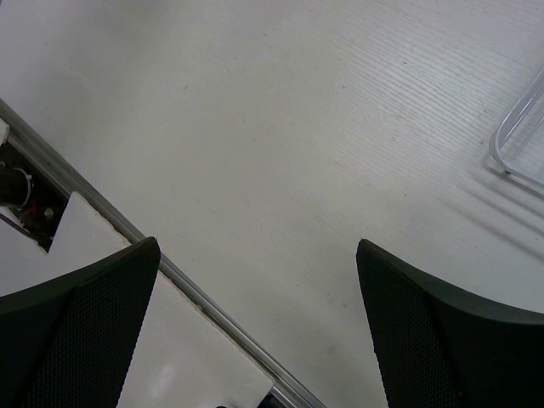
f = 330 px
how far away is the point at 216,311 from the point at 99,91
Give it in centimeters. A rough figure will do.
Estimated: 37 centimeters.
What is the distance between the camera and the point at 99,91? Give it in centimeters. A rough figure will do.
Looks like 50 centimeters.
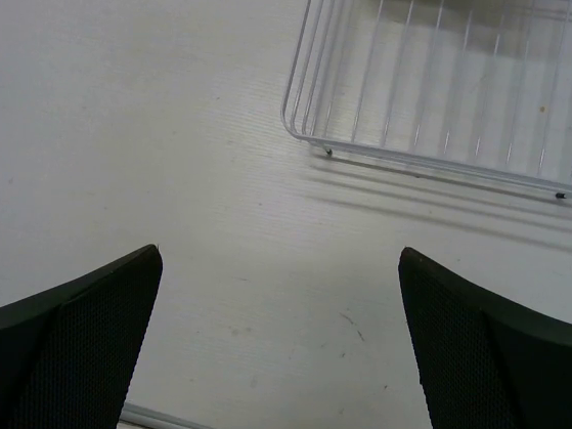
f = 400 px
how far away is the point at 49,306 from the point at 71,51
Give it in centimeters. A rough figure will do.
Estimated: 49 centimeters.
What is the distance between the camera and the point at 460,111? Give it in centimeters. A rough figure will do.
Looks like 41 centimeters.
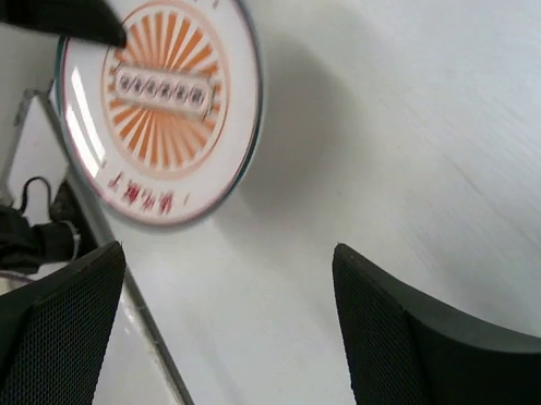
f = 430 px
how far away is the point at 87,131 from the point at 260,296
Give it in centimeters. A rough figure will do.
Estimated: 22 centimeters.
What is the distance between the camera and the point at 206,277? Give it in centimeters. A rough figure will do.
Looks like 46 centimeters.
